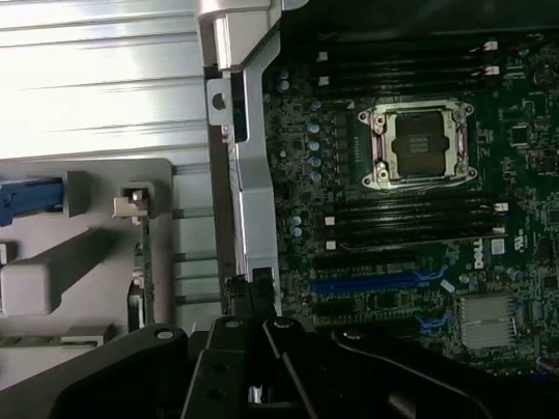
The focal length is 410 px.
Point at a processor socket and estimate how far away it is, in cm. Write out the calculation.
Pixel: (419, 138)
Endpoints: (373, 147), (466, 142)
Size in pixels = √((466 − 373)² + (147 − 142)²) = 93 px
Physical size ≈ 8.2 cm
Distance = focal length × physical size ÷ size in pixels = 410 × 8.2 ÷ 93 = 36.2 cm
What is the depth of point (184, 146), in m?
0.369
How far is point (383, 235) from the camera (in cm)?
35.3
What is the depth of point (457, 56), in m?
0.348
